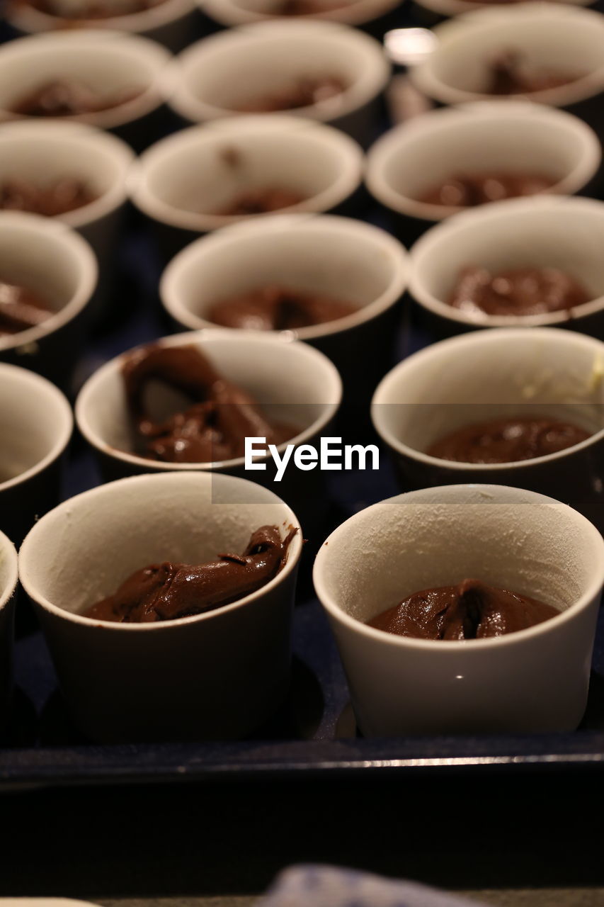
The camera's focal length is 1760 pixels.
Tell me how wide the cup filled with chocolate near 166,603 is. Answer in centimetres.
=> Maybe 7 cm.
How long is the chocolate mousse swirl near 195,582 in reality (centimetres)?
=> It measures roughly 6 cm.
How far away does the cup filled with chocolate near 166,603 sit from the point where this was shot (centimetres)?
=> Close to 48 cm.
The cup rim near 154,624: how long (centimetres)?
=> Somewhere around 8 cm.
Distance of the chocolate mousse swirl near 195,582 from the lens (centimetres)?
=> It's roughly 48 cm from the lens.
